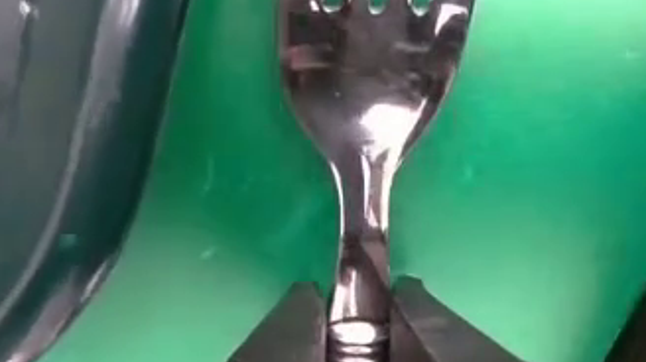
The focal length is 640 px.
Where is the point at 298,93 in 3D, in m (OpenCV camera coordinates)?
(-0.004, -0.013, 0.093)

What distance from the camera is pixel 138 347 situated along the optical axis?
114mm

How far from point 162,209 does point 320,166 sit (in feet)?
0.089

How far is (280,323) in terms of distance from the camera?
0.283 feet

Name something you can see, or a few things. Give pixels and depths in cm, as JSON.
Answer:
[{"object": "fork", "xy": [369, 34], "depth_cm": 9.2}]

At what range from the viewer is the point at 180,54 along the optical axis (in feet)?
0.320

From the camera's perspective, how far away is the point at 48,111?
0.091 meters

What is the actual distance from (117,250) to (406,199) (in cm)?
4.7

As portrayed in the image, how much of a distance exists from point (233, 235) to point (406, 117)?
36 millimetres

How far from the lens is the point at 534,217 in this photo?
0.113 meters

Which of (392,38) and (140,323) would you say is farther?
(140,323)

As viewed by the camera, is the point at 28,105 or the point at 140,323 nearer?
the point at 28,105

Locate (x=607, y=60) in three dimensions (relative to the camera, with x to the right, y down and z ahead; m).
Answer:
(0.045, -0.019, 0.104)

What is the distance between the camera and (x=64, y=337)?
0.368ft

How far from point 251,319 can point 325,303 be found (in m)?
0.019

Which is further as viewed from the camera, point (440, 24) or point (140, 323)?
point (140, 323)

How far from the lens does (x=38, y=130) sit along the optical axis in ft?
0.304

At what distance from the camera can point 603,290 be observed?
0.121m
